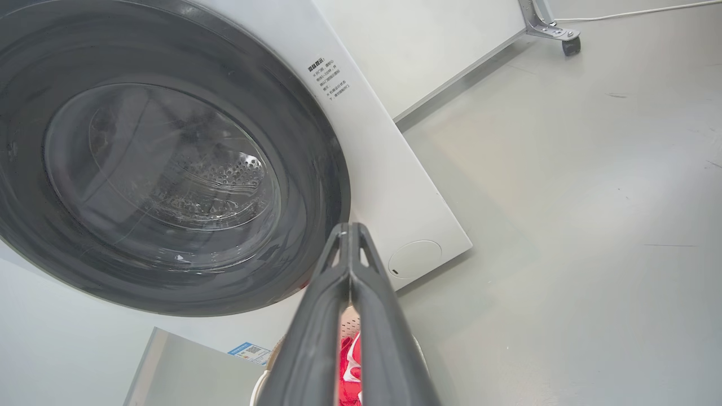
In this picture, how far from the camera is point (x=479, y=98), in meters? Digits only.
0.909

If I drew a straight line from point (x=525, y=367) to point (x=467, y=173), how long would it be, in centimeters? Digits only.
48.0

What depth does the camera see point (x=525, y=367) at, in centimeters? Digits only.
41.1

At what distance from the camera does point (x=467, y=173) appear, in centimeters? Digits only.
73.6

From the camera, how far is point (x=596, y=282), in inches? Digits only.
16.5

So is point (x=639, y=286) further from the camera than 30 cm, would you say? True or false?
true

